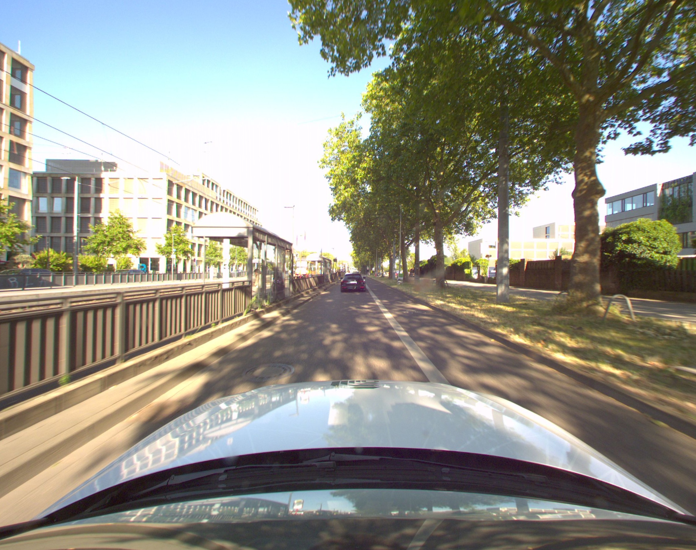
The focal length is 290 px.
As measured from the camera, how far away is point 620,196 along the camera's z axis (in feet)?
177

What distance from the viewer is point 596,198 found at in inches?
321

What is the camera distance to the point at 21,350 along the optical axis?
9.19ft

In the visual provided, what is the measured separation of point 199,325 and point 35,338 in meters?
3.08

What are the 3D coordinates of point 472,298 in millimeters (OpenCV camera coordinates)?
(6201, 1133, 14535)

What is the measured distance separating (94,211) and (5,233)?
132 feet

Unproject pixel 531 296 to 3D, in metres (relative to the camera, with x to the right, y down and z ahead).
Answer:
(10.17, 1.18, 16.15)

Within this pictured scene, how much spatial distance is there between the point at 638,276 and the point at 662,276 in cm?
116

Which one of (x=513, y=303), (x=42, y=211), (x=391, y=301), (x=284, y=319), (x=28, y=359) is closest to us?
(x=28, y=359)

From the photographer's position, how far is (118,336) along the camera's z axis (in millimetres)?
3873

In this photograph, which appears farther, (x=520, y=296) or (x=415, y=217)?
(x=415, y=217)

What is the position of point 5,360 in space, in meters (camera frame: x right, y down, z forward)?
(-3.04, 0.75, 2.66)

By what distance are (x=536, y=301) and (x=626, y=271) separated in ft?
23.2

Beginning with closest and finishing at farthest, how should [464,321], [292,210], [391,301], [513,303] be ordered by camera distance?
[464,321] → [513,303] → [391,301] → [292,210]

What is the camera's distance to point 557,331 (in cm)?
665

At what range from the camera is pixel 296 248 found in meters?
18.1

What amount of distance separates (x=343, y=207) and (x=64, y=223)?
63349 millimetres

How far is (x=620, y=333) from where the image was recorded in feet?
20.7

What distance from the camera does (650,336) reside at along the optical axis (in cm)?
608

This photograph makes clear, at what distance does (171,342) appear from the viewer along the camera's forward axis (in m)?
5.07

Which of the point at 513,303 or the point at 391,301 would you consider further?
the point at 391,301

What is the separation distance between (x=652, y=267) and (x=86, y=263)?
186ft

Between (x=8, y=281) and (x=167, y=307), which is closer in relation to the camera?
(x=167, y=307)
